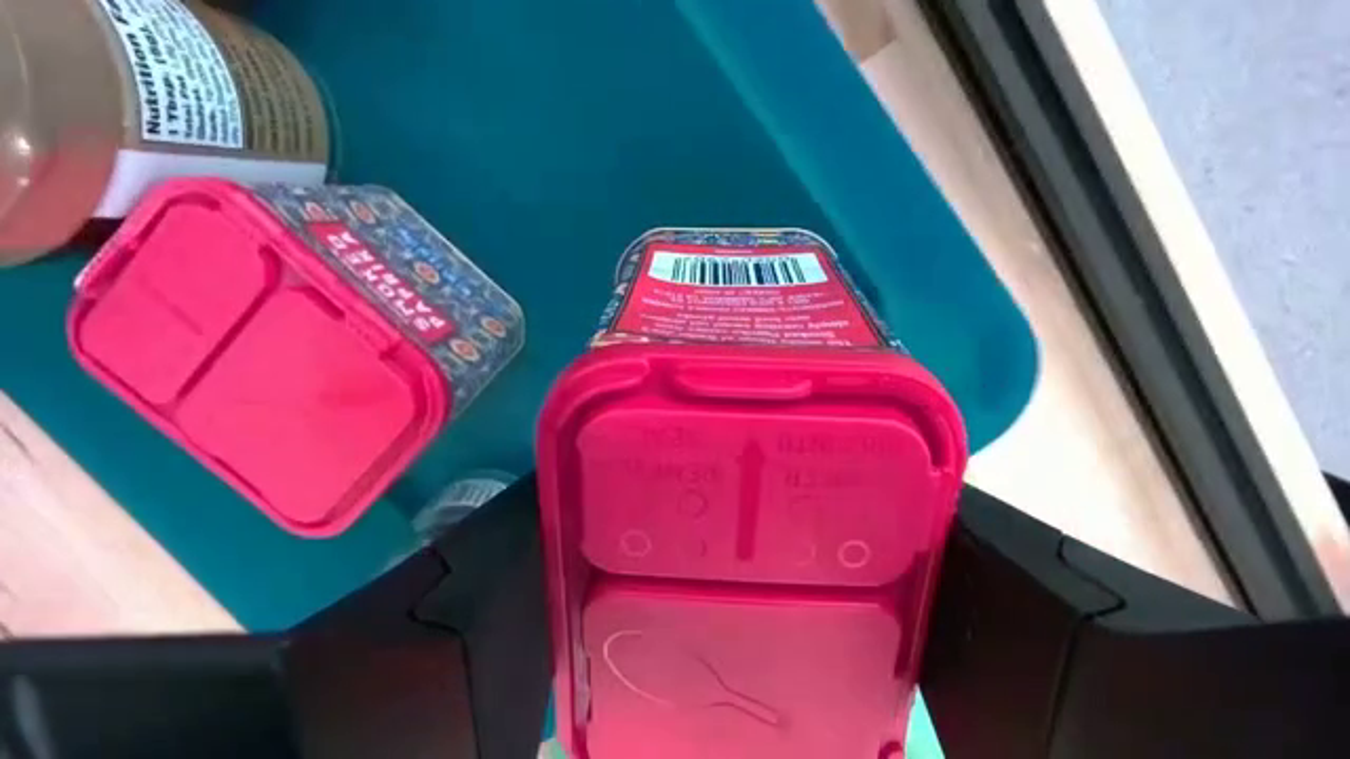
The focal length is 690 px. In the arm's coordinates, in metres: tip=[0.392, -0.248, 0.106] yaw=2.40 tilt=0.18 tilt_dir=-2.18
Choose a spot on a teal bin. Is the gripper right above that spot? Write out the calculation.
Teal bin: at (579, 123)
Going straight down, the gripper lands at: (736, 494)
Error right in the picture ≈ -0.041 m
Error up in the picture ≈ 0.075 m
Picture right, in the arm's axes = (cos(yaw), sin(yaw)) = (cos(2.40), sin(2.40)) = (-0.737, 0.675)
Picture up, in the arm's axes = (-sin(yaw), cos(yaw)) = (-0.675, -0.737)
Move = error right × picture right + error up × picture up = -0.041 × (-0.737, 0.675) + 0.075 × (-0.675, -0.737) = (-0.020, -0.083) m
New position = tip + move = (0.392, -0.248) + (-0.020, -0.083) = (0.372, -0.331) m
Length of the move = √((-0.020)² + (-0.083)²) = 0.085 m
Lined up (within 0.02 m)? 0.085 ≥ 0.02, so no
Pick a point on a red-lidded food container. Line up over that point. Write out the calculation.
Red-lidded food container: at (751, 435)
Going straight down, the gripper lands at: (736, 494)
Error right in the picture ≈ -0.001 m
Error up in the picture ≈ 0.019 m
Picture right, in the arm's axes = (cos(yaw), sin(yaw)) = (cos(2.40), sin(2.40)) = (-0.737, 0.675)
Picture up, in the arm's axes = (-sin(yaw), cos(yaw)) = (-0.675, -0.737)
Move = error right × picture right + error up × picture up = -0.001 × (-0.737, 0.675) + 0.019 × (-0.675, -0.737) = (-0.012, -0.015) m
New position = tip + move = (0.392, -0.248) + (-0.012, -0.015) = (0.380, -0.263) m
Length of the move = √((-0.012)² + (-0.015)²) = 0.019 m
Lined up to begin with (within 0.02 m)? 0.019 < 0.02, so yes
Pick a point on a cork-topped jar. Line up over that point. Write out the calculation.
Cork-topped jar: at (152, 93)
Going straight down, the gripper lands at: (736, 494)
Error right in the picture ≈ -0.103 m
Error up in the picture ≈ 0.065 m
Picture right, in the arm's axes = (cos(yaw), sin(yaw)) = (cos(2.40), sin(2.40)) = (-0.737, 0.675)
Picture up, in the arm's axes = (-sin(yaw), cos(yaw)) = (-0.675, -0.737)
Move = error right × picture right + error up × picture up = -0.103 × (-0.737, 0.675) + 0.065 × (-0.675, -0.737) = (0.032, -0.117) m
New position = tip + move = (0.392, -0.248) + (0.032, -0.117) = (0.424, -0.365) m
Length of the move = √(0.032² + (-0.117)²) = 0.121 m
Lined up to begin with (within 0.02 m)? 0.121 ≥ 0.02, so no
